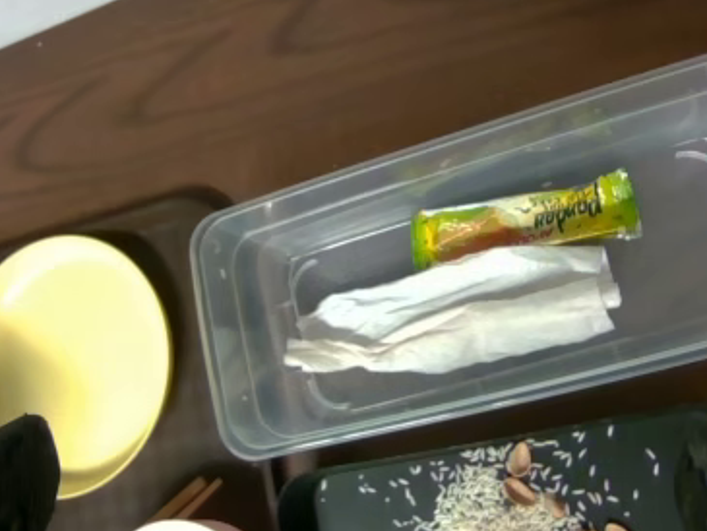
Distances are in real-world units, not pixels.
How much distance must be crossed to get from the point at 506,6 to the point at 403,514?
0.337 metres

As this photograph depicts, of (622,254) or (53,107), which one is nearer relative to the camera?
(622,254)

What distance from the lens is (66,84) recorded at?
512 millimetres

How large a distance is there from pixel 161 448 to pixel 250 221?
18.8cm

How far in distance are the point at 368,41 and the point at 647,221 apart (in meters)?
0.223

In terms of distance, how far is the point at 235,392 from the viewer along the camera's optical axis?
36.4 cm

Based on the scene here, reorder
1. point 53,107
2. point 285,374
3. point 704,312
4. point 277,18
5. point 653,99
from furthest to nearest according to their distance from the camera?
1. point 53,107
2. point 277,18
3. point 285,374
4. point 704,312
5. point 653,99

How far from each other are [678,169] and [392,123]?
0.182m

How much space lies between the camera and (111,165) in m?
0.489

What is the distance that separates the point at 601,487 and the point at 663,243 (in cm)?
14.6

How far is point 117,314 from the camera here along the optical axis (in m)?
0.466

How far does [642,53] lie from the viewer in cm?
38.8

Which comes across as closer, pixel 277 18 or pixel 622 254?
pixel 622 254

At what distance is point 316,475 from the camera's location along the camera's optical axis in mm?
407

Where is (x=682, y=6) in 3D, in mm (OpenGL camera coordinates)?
(207, 163, -385)

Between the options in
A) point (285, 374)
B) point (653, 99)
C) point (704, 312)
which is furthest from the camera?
point (285, 374)

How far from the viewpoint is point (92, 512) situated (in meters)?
0.453

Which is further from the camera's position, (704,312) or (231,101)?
(231,101)

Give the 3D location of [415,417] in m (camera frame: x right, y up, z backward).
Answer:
(0.037, -0.090, -0.377)

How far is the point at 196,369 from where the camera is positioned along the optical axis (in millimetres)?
445

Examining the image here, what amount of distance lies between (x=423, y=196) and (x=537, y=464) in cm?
17.4

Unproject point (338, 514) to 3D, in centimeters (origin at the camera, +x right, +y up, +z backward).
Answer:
(-1.0, -15.7, -40.2)

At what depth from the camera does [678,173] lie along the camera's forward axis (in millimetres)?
371
